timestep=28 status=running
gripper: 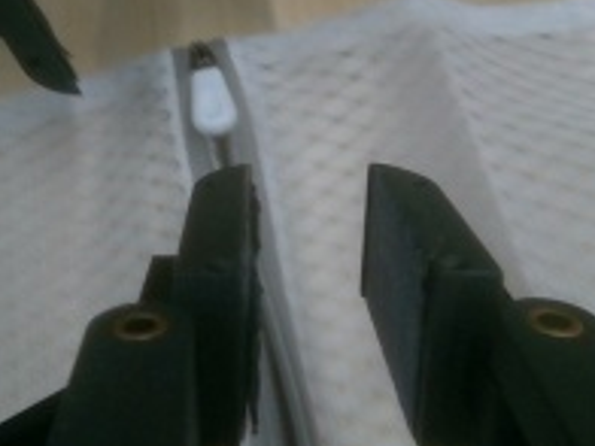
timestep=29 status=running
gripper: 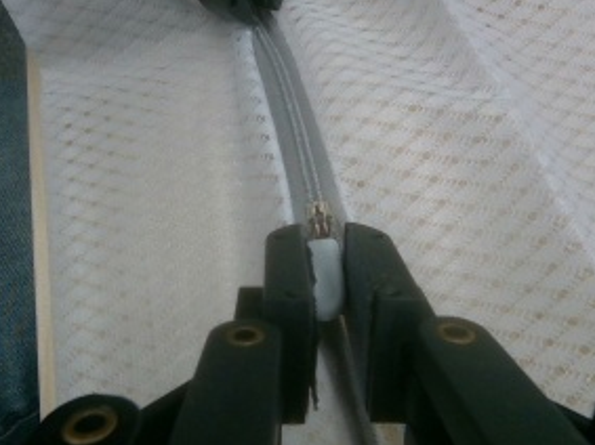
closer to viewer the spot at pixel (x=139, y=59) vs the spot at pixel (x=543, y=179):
spot at pixel (x=543, y=179)
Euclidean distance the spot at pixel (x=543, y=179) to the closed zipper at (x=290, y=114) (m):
0.082
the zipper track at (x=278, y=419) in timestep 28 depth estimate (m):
0.150
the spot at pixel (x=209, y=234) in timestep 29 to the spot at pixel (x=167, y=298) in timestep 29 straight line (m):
0.024
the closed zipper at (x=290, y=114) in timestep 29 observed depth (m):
0.153
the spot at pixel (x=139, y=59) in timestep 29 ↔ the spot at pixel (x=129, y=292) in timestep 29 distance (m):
0.088
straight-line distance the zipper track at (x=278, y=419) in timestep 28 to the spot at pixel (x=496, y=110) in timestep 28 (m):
0.095
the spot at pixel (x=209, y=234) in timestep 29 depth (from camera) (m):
0.147
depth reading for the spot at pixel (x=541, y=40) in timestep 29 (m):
0.159
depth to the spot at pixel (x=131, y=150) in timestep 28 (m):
0.170
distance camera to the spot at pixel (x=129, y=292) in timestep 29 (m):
0.143
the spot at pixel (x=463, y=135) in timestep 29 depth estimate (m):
0.149
